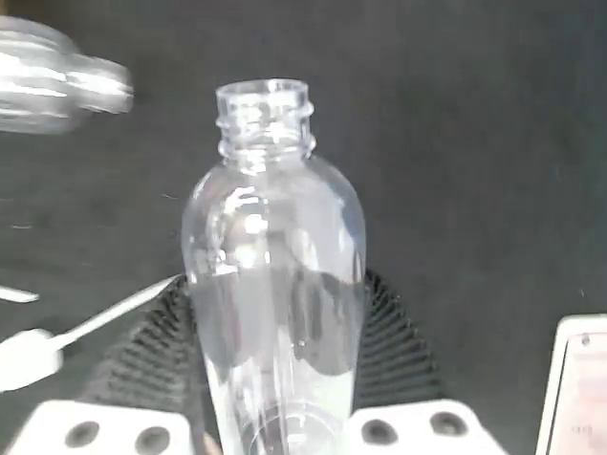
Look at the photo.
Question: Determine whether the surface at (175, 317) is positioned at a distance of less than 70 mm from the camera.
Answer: no

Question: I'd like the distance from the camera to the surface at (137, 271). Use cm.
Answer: around 21.3 cm

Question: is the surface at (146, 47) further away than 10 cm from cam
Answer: yes

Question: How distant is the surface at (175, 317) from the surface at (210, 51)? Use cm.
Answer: around 13.6 cm

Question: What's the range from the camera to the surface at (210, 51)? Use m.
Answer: around 0.196 m

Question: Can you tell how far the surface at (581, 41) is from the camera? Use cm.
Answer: around 21.6 cm

